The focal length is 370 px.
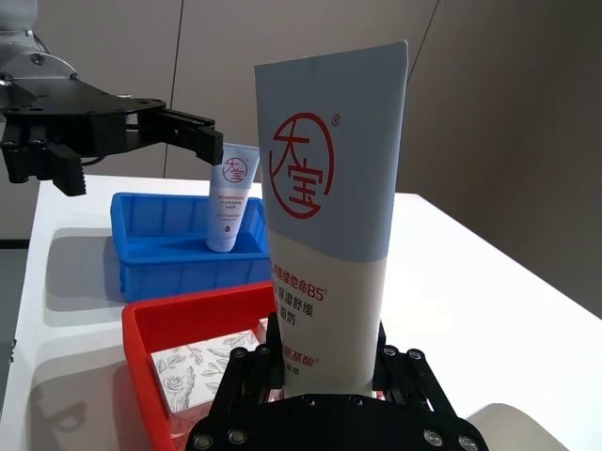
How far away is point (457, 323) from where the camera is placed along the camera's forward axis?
631 mm

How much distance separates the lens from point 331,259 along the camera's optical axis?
12.0 cm

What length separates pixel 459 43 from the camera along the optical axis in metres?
1.66

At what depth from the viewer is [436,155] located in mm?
1996

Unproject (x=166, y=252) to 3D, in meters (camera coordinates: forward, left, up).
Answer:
(0.580, 0.213, -0.039)

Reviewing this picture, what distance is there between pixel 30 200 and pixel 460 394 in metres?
1.49

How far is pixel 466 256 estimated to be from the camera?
32.43 inches

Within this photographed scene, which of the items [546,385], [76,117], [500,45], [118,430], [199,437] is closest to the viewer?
[199,437]

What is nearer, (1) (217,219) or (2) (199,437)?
(2) (199,437)

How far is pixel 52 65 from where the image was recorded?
0.28 meters

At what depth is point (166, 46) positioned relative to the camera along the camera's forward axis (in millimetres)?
1230

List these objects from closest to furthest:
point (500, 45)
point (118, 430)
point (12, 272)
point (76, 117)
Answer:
point (76, 117) → point (118, 430) → point (12, 272) → point (500, 45)

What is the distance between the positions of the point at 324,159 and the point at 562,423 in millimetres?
625

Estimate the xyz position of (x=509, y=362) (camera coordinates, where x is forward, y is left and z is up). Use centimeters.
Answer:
(59.2, -33.4, -21.8)

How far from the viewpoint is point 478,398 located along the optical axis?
0.52 meters

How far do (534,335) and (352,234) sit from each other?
701 millimetres

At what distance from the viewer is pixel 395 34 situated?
1516mm

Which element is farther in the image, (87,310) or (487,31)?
(487,31)

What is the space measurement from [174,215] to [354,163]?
1.808 ft

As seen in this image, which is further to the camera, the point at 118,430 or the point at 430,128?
the point at 430,128

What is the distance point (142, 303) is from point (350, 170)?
13.50 inches

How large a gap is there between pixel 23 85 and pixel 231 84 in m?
1.20

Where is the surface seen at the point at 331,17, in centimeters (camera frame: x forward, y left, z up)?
(138.2, -10.8, 79.3)
